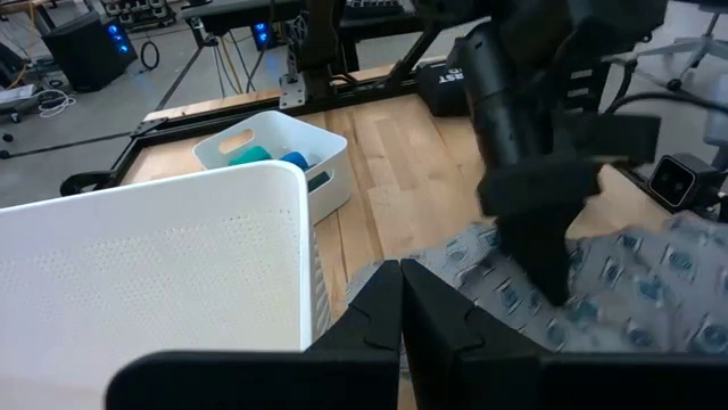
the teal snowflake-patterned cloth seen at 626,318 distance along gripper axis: 9.7 cm
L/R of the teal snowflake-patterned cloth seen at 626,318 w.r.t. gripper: right
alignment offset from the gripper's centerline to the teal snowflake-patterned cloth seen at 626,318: right by 15.4 cm; down by 8.9 cm
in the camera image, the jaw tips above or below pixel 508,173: below
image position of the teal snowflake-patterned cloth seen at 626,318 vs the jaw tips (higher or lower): lower
